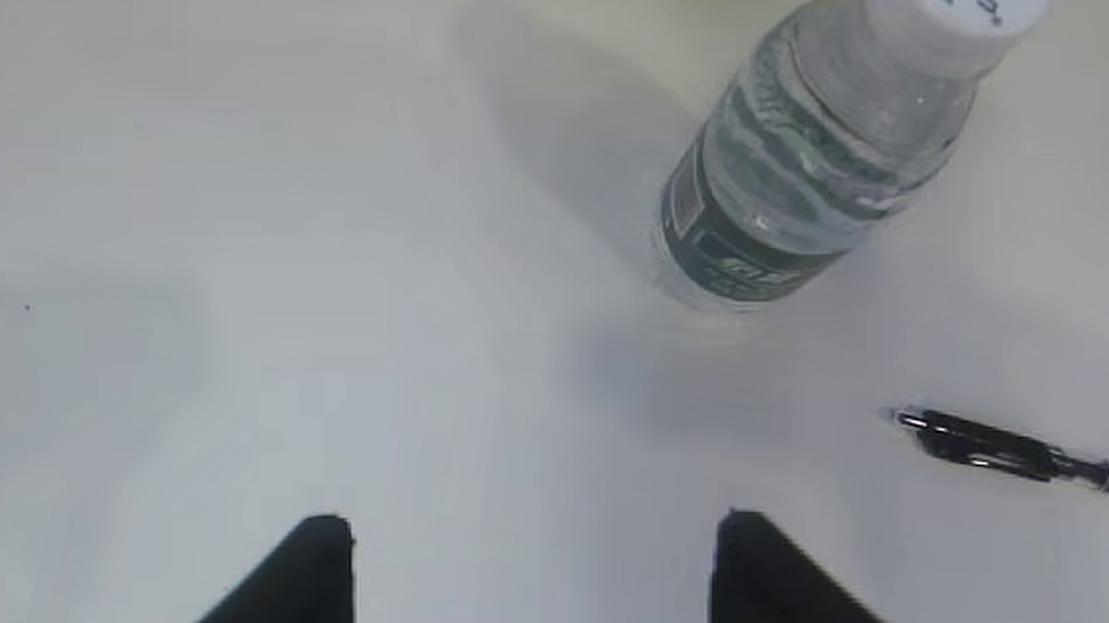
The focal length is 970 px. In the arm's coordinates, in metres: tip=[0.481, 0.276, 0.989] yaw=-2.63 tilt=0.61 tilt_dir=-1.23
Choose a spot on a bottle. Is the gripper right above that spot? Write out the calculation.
Bottle: at (842, 116)
Spot straight below the gripper: (450, 566)
Offset right in the image ~ 0.082 m
Offset up in the image ~ 0.104 m
Image right, in the arm's axes = (cos(yaw), sin(yaw)) = (cos(-2.63), sin(-2.63)) = (-0.872, -0.490)
Image up, in the arm's axes = (-sin(yaw), cos(yaw)) = (0.490, -0.872)
Move = offset right * image right + offset up * image up = 0.082 * (-0.872, -0.490) + 0.104 * (0.490, -0.872) = (-0.021, -0.131) m
New position = tip + move = (0.481, 0.276) + (-0.021, -0.131) = (0.460, 0.145) m
Distance to move = sqrt((-0.021)**2 + (-0.131)**2) = 0.133 m
Lined up (within 0.02 m)? 0.133 >= 0.02, so no
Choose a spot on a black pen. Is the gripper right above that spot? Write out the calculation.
Black pen: at (957, 439)
Spot straight below the gripper: (450, 566)
Offset right in the image ~ 0.177 m
Offset up in the image ~ 0.045 m
Image right, in the arm's axes = (cos(yaw), sin(yaw)) = (cos(-2.63), sin(-2.63)) = (-0.872, -0.490)
Image up, in the arm's axes = (-sin(yaw), cos(yaw)) = (0.490, -0.872)
Move = offset right * image right + offset up * image up = 0.177 * (-0.872, -0.490) + 0.045 * (0.490, -0.872) = (-0.132, -0.126) m
New position = tip + move = (0.481, 0.276) + (-0.132, -0.126) = (0.349, 0.150) m
Distance to move = sqrt((-0.132)**2 + (-0.126)**2) = 0.182 m
Lined up (within 0.02 m)? 0.182 >= 0.02, so no
